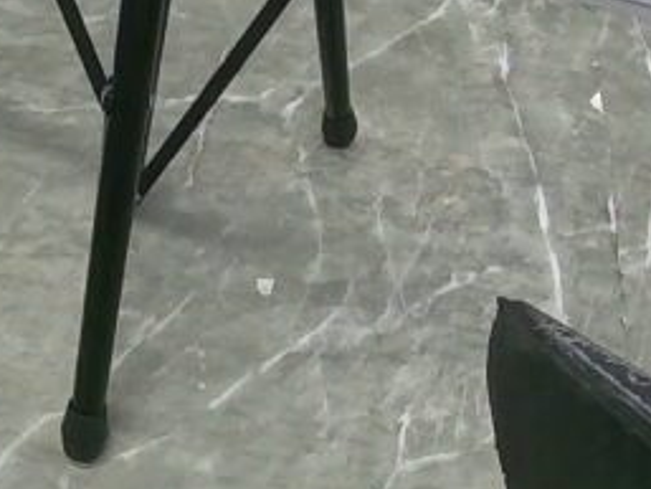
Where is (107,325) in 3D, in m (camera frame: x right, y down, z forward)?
(-0.080, 0.029, 0.358)

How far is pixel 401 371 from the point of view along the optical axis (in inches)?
18.02

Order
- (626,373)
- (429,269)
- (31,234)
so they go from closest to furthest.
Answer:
(626,373) < (31,234) < (429,269)

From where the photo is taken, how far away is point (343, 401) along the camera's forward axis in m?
0.441

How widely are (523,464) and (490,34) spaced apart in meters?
0.511

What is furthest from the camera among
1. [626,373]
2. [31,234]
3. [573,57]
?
[573,57]

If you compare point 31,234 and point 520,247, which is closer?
point 31,234

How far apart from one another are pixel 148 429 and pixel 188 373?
0.032 meters

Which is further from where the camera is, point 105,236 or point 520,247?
point 520,247

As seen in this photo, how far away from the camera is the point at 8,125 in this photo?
484 millimetres

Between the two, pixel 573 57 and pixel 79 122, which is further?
pixel 573 57

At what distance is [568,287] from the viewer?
0.510 meters

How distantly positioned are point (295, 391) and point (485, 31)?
0.284 m

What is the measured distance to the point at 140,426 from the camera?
41.1 cm

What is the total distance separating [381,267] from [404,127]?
9.8cm

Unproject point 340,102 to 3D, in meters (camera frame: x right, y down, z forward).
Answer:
(0.007, -0.071, 0.494)

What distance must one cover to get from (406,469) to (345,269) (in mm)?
102

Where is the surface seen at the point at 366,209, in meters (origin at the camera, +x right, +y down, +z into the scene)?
(0.020, -0.018, 0.508)

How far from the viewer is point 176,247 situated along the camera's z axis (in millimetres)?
467

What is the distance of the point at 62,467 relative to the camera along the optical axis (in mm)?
392

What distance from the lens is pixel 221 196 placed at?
491mm

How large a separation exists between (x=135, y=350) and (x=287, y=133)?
15.6 centimetres

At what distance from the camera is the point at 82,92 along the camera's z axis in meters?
0.509
